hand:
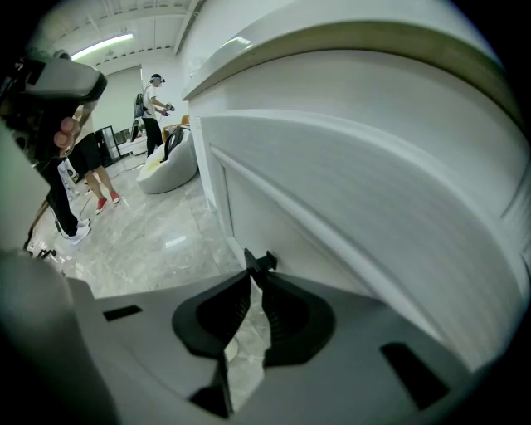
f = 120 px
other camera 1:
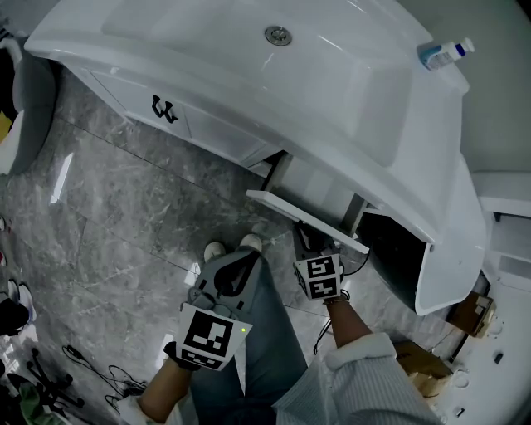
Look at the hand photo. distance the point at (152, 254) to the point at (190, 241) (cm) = 29.5
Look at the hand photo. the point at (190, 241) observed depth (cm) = 77.2
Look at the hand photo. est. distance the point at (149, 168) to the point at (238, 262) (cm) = 160.8
